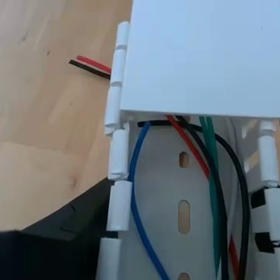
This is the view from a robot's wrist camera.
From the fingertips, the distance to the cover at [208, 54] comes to 55 mm.
